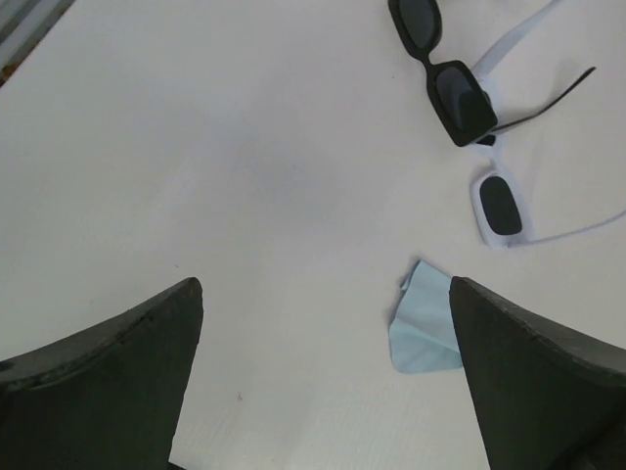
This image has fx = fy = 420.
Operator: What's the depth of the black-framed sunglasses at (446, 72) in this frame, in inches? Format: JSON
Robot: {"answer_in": 12.6}
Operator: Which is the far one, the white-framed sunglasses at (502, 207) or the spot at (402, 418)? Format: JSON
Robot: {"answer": "white-framed sunglasses at (502, 207)"}
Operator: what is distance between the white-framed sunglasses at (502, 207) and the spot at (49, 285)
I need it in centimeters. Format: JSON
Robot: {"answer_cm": 32.4}
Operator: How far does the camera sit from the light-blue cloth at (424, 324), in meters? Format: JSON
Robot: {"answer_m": 0.299}
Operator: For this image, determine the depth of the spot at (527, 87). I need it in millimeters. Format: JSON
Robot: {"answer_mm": 363}
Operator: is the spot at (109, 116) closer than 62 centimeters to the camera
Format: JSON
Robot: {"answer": true}
